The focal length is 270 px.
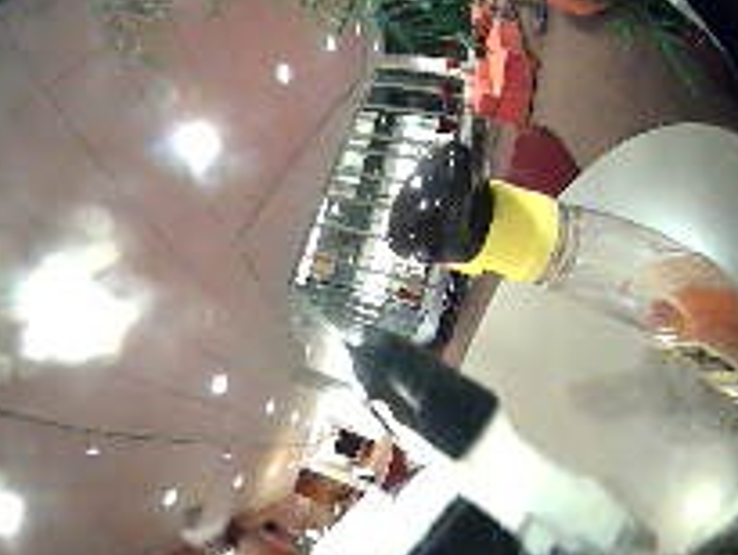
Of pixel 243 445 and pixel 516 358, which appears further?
pixel 243 445

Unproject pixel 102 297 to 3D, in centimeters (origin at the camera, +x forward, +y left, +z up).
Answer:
(146.3, 196.4, -4.9)

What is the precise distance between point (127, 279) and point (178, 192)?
0.873 meters

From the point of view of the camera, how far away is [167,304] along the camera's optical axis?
211.3 cm

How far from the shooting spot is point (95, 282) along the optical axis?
139.4 cm

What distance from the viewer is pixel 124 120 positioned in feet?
4.531

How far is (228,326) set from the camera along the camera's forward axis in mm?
3045

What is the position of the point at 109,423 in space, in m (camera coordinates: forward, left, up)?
(1.505, 2.265, -1.212)

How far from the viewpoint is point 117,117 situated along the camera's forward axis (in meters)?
1.315

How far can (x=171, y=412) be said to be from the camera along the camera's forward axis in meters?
2.248

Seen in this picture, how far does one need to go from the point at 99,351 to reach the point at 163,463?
5.791ft

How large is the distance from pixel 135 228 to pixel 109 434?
188.9 centimetres

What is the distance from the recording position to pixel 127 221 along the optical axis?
1.608 m

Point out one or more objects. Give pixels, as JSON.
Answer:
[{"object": "bottle", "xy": [606, 257]}, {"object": "metal rack", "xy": [390, 160]}]

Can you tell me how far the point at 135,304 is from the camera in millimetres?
1768

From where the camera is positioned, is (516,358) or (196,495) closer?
(516,358)

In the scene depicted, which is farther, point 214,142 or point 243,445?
point 243,445

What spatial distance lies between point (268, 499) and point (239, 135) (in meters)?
6.933
